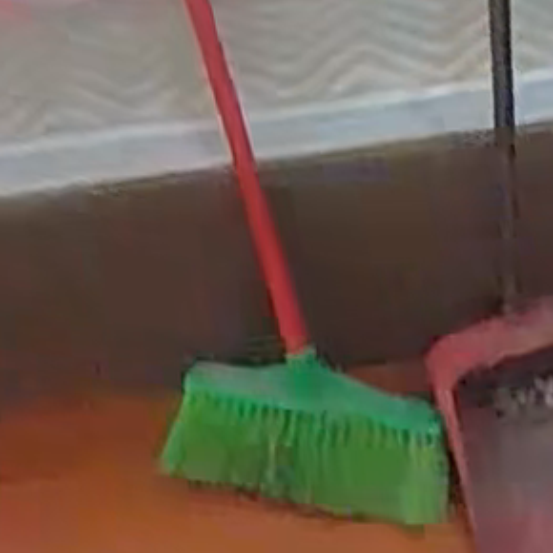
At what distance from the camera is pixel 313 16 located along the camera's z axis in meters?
1.299

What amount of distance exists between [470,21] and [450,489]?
0.448 meters

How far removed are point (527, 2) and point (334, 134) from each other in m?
0.231

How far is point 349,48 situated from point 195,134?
6.64 inches

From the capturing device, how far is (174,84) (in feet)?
4.220

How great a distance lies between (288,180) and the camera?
1386 millimetres

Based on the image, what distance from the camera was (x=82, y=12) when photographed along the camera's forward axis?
1.264m

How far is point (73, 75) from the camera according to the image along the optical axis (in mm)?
1295

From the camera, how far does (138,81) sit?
4.220 ft

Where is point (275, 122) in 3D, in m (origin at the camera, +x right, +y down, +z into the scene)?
(-0.001, -0.152, 1.363)

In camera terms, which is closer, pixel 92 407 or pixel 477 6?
pixel 477 6

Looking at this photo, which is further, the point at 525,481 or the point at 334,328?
the point at 334,328

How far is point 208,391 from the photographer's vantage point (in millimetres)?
1402

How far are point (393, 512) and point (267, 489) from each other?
126 mm

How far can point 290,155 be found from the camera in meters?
1.370

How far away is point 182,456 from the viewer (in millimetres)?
1400

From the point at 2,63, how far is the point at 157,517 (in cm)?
46.5

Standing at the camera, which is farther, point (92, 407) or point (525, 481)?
point (92, 407)

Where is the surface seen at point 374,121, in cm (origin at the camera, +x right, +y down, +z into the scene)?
(9.6, -15.3, 134.8)

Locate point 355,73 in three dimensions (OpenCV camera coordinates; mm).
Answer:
(76, -196, 1323)

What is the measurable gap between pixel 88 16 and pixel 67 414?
1.401ft
